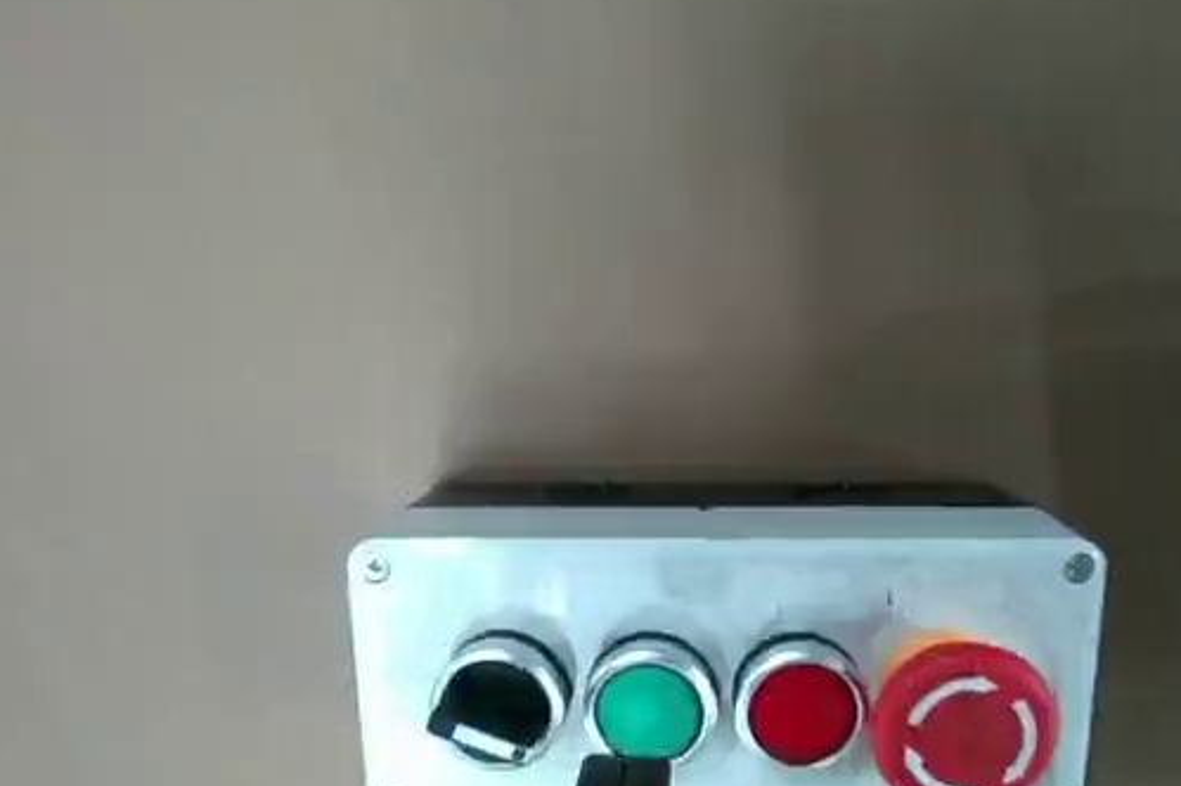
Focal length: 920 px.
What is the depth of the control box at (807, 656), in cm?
21.0
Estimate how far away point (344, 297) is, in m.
0.257
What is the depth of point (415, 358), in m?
0.260
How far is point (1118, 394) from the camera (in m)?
0.261
